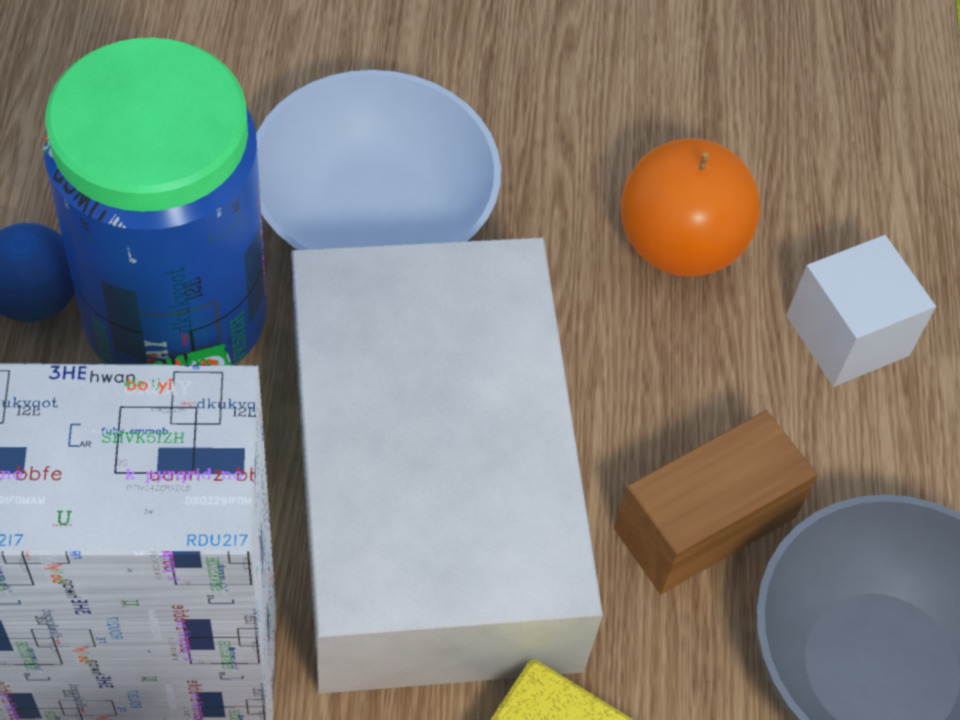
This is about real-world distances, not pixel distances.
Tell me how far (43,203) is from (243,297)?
0.445 feet

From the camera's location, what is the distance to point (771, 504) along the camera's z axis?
703 mm

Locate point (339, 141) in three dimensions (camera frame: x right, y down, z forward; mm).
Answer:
(-66, -102, 817)

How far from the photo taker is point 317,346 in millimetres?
699

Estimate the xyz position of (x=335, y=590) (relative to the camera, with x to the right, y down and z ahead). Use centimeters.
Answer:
(-5.3, 8.5, 64.5)

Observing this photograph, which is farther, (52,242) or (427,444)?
(52,242)

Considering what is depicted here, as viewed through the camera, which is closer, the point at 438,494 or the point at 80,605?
the point at 80,605

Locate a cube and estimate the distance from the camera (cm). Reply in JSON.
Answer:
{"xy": [859, 310], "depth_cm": 74.9}

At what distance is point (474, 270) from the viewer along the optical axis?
2.371ft

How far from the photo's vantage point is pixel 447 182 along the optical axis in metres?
0.81

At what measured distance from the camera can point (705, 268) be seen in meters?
0.77

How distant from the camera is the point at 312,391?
0.69 m

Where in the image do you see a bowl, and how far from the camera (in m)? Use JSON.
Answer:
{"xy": [375, 163], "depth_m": 0.817}

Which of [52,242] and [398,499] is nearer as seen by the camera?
[398,499]

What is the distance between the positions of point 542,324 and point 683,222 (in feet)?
0.29

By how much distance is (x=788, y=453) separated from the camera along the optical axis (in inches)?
27.98

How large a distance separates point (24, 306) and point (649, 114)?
31.1 centimetres

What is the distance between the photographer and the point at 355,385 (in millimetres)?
691

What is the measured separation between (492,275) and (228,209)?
4.69 inches
